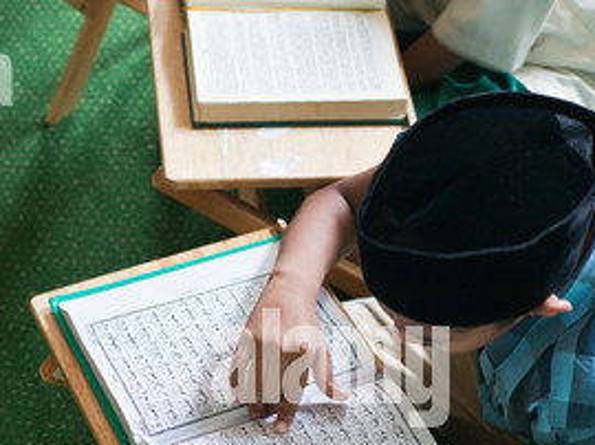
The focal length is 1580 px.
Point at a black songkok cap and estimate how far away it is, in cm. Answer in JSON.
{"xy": [483, 208], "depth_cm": 110.3}
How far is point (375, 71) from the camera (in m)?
1.503
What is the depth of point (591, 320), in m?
1.264
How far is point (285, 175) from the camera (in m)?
1.455
